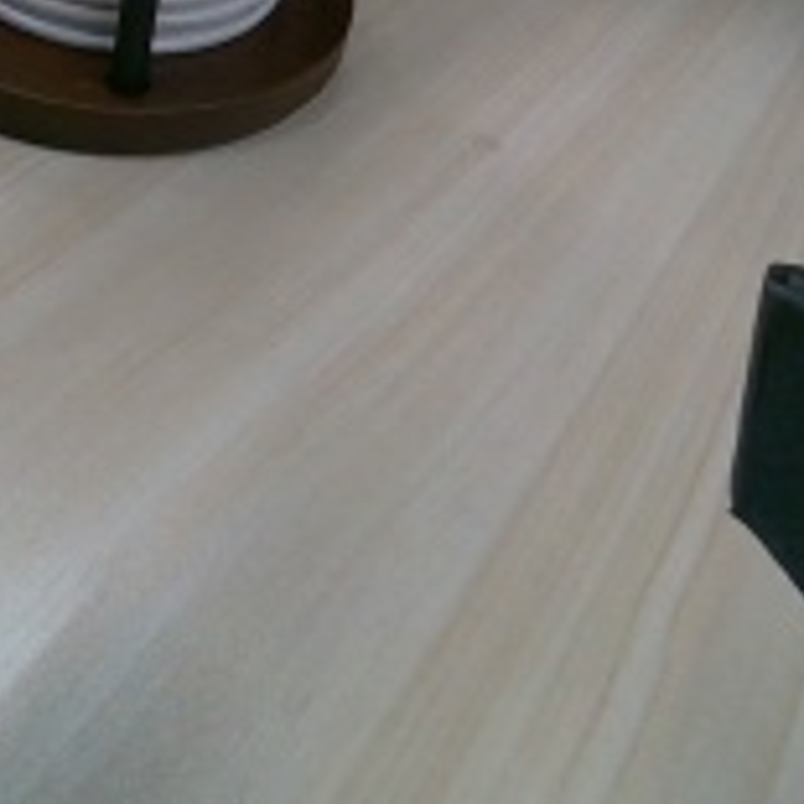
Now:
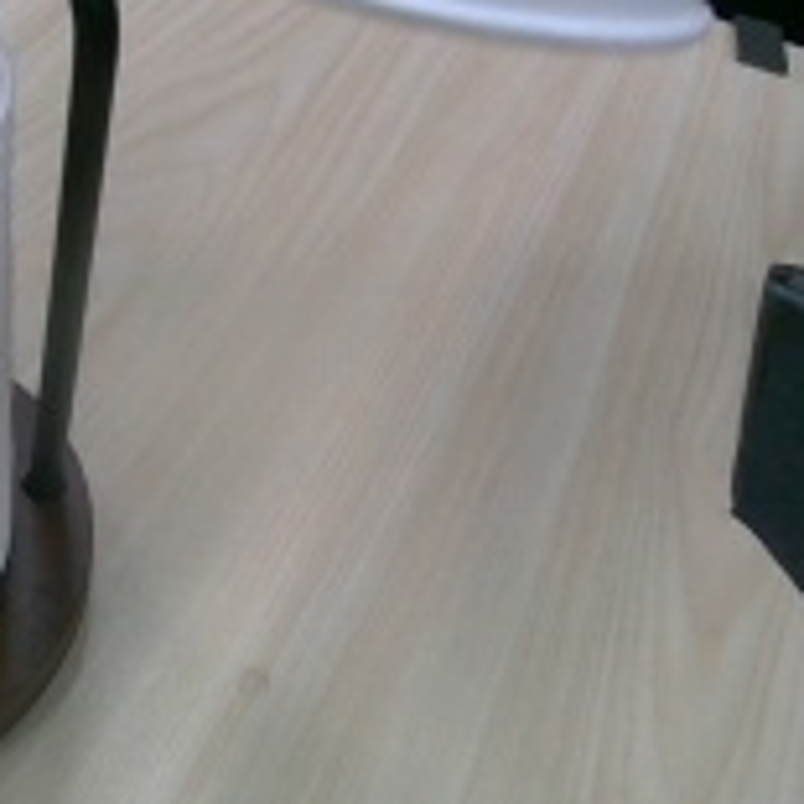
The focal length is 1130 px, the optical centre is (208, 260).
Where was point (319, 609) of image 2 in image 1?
[546, 111]
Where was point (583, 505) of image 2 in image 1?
[795, 98]
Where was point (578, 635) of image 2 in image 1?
[784, 177]
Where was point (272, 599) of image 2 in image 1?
[504, 97]
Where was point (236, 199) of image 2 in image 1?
out of view
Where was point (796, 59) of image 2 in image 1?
out of view
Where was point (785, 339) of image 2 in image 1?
on the gripper
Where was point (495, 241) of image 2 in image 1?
out of view
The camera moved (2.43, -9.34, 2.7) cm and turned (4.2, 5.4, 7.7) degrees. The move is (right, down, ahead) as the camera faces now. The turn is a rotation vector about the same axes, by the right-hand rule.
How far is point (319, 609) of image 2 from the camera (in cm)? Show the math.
Same point in image 1: (546, 111)
Lens distortion: small
With the camera's turn undone = (546, 111) rotated by (-4.2, -5.4, -7.7) degrees = (414, 161)
Parallax in y = 161 - 609 = -448 px
Pixels from centre = 161 - 260 = -99 px
Depth = (focal length * move down - pixels from centre * move ahead) / parallax = (1130 * (-9.34) - (-99) * 2.7) / (-448) = (-10554.2 - (-267.3)) / (-448) = -10286.9 / (-448) = 23.0 cm
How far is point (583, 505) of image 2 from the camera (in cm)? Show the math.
Same point in image 1: (795, 98)
Lens distortion: small
With the camera's turn undone = (795, 98) rotated by (-4.2, -5.4, -7.7) degrees = (641, 120)
Parallax in y = 120 - 505 = -385 px
Pixels from centre = 120 - 260 = -140 px
Depth = (focal length * move down - pixels from centre * move ahead) / parallax = (1130 * (-9.34) - (-140) * 2.7) / (-385) = (-10554.2 - (-378)) / (-385) = -10176.2 / (-385) = 26.4 cm
